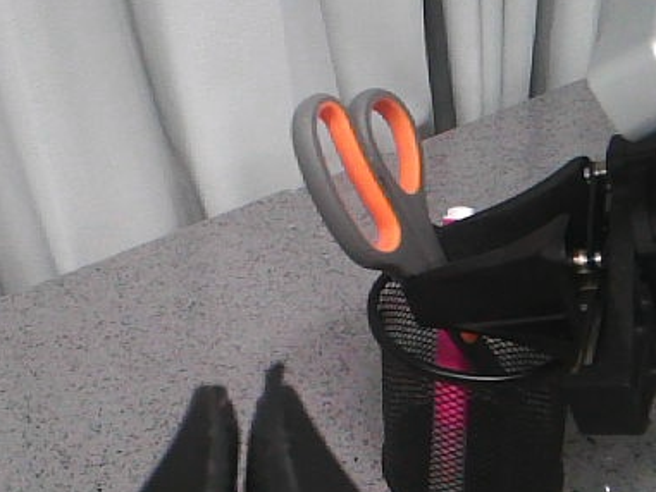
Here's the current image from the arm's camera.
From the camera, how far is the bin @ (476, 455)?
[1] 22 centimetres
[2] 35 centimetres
2

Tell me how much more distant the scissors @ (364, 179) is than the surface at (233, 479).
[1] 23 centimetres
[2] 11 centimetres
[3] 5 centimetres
1

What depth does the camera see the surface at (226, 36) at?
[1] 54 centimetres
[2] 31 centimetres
1

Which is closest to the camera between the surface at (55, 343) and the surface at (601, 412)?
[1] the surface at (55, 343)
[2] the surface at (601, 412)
2

